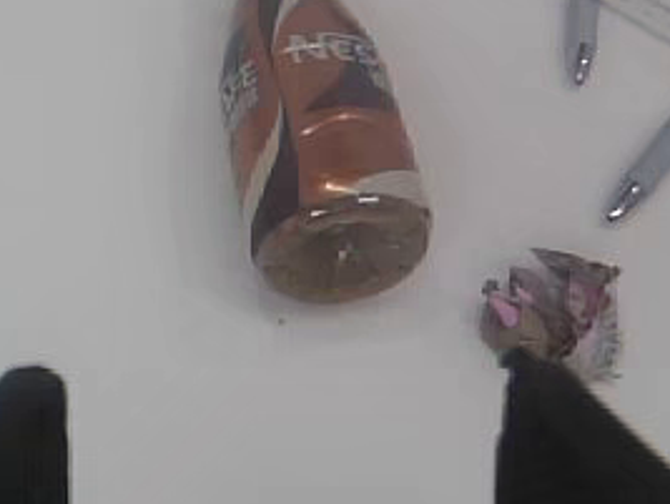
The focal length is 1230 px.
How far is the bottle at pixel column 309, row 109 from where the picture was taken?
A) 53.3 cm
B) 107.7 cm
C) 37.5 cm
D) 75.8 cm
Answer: C
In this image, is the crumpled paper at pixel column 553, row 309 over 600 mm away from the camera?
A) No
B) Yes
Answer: A
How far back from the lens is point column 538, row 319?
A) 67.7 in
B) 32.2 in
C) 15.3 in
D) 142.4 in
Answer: C
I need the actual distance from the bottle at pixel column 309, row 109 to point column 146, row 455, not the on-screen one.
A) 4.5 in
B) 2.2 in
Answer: A
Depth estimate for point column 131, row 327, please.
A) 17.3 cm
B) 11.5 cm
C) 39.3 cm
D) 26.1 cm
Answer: C
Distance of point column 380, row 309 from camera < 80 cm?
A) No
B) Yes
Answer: B
